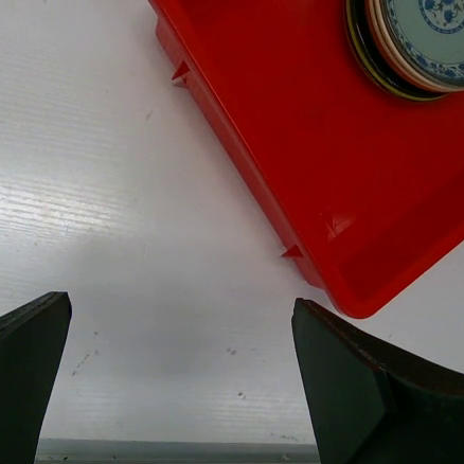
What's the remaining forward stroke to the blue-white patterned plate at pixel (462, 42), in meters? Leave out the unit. 0.289
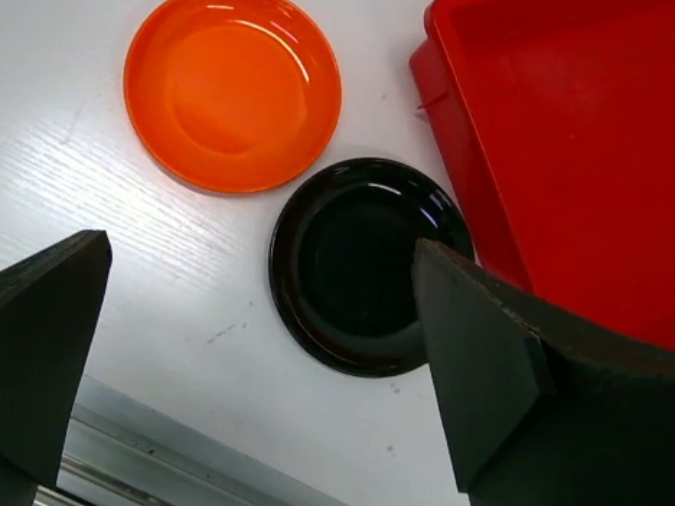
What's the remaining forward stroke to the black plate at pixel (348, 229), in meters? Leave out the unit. 0.146
